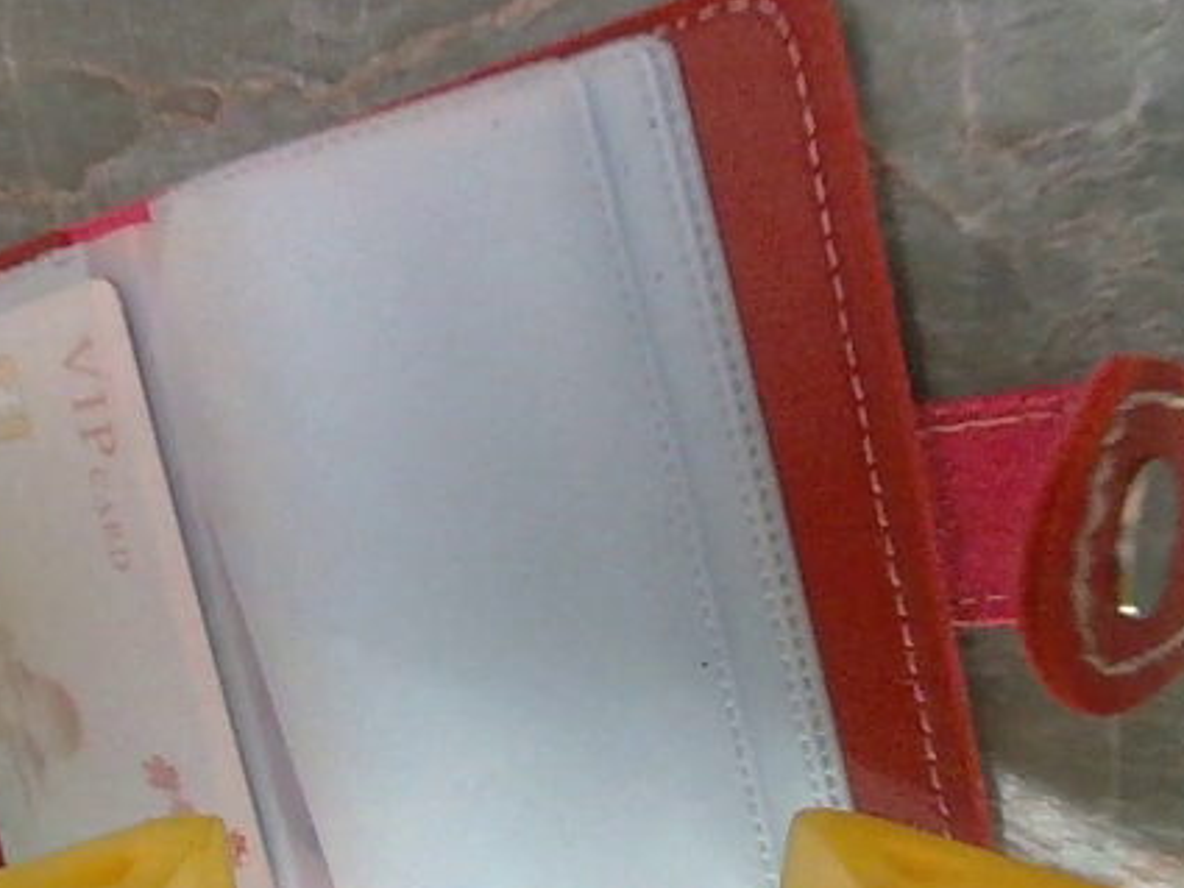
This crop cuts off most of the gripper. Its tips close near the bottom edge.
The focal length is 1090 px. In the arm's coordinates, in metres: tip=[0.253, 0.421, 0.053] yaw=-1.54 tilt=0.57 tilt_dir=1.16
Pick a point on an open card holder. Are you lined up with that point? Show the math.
Open card holder: at (435, 574)
Going straight down, the gripper lands at: (610, 757)
Gap right in the image: about -0.018 m
Gap up in the image: about 0.018 m
Image right, in the arm's axes = (cos(yaw), sin(yaw)) = (cos(-1.54), sin(-1.54)) = (0.031, -1.000)
Image up, in the arm's axes = (-sin(yaw), cos(yaw)) = (1.000, 0.031)
Move = gap right * image right + gap up * image up = -0.018 * (0.031, -1.000) + 0.018 * (1.000, 0.031) = (0.017, 0.019) m
Target = tip + move = (0.253, 0.421) + (0.017, 0.019) = (0.270, 0.440) m
Length of the move = sqrt(0.017^2 + 0.019^2) = 0.025 m
Lined up (within 0.02 m)? 0.025 >= 0.02, so no
